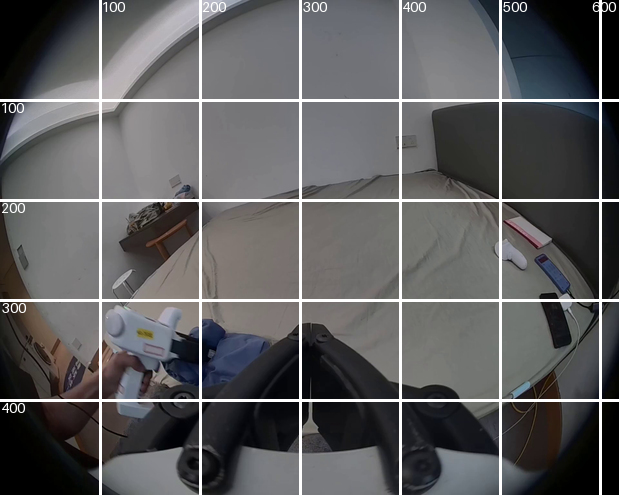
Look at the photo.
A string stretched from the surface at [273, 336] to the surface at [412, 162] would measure 1527mm.
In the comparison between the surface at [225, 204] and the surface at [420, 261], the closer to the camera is the surface at [420, 261].
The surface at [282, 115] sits 1164mm from the camera.
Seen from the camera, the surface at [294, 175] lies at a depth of 1426mm.
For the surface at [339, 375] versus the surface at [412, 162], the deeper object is the surface at [412, 162].
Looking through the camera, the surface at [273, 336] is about 379mm away.
